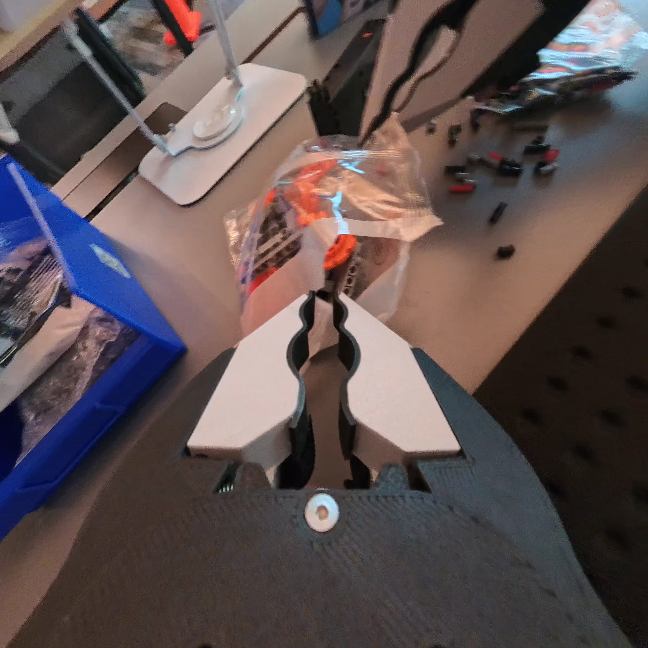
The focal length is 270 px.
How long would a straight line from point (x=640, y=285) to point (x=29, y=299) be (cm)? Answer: 41 centimeters
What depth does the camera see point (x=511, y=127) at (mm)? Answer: Estimated at 227 millimeters.
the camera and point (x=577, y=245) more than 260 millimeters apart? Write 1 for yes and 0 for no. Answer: 0
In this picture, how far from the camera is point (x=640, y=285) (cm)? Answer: Approximately 14 centimeters.
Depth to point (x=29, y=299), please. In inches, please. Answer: Its depth is about 9 inches.
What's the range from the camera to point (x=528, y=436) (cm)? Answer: About 14 centimeters from the camera.
